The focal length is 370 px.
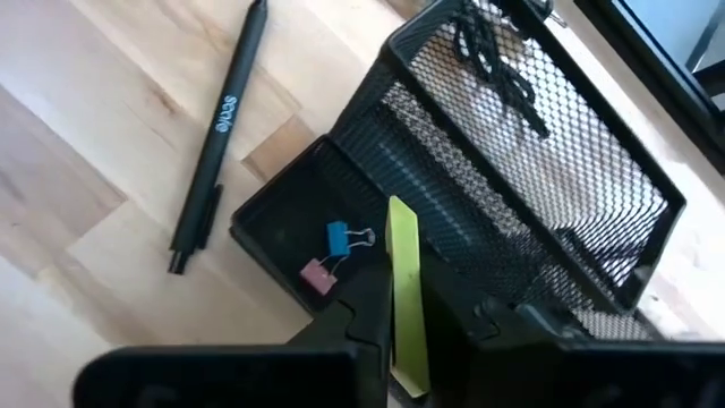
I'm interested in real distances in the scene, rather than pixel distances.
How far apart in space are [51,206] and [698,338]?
39.9cm

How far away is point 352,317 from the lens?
0.220 feet

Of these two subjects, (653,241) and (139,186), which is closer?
(653,241)

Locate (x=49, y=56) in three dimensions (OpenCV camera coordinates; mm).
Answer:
(-137, -64, 157)

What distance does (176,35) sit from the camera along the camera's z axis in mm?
178

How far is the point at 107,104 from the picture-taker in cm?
16.1

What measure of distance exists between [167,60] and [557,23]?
0.915 ft

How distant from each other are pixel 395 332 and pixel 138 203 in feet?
0.436

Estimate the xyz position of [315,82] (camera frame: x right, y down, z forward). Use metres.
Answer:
(-0.029, -0.067, 0.200)

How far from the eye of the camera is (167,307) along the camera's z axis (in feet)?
0.505

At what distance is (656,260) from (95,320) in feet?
0.658

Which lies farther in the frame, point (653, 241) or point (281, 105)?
point (281, 105)

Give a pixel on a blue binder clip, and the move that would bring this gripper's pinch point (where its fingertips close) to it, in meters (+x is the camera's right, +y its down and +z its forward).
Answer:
[342, 239], offset (-0.024, -0.002, 0.075)

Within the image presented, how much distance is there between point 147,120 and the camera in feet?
0.544

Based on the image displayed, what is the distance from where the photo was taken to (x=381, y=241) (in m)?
0.193

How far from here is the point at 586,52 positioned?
11.51 inches

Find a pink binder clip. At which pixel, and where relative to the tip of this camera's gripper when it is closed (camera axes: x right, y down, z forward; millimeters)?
[318,272], offset (-35, 14, 69)

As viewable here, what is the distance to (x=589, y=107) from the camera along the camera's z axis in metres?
0.130
